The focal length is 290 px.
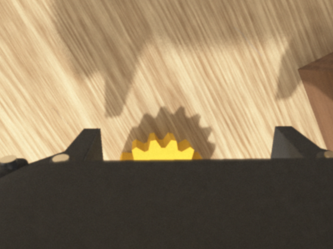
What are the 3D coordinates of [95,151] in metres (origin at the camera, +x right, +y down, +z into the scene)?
(-0.025, 0.009, 0.102)

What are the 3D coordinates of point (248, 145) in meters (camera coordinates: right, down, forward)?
(0.039, 0.010, 0.140)

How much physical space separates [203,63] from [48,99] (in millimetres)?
70

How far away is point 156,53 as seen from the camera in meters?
0.126

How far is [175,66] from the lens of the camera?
128mm

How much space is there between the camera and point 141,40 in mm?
124

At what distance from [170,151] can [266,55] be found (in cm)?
6.1

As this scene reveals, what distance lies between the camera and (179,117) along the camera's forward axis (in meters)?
0.134

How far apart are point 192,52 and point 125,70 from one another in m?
0.030

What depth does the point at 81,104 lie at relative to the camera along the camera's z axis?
0.420 feet

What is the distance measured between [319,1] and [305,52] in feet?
0.072

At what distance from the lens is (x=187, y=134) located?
0.446 feet

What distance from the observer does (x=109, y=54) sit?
124mm

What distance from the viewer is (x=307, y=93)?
0.136m

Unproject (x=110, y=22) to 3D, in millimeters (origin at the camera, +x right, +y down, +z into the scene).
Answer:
(-23, -43, 122)

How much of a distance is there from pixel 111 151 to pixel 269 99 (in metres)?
0.077

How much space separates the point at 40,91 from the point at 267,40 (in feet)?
0.332

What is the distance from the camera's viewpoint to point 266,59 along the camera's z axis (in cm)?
13.2
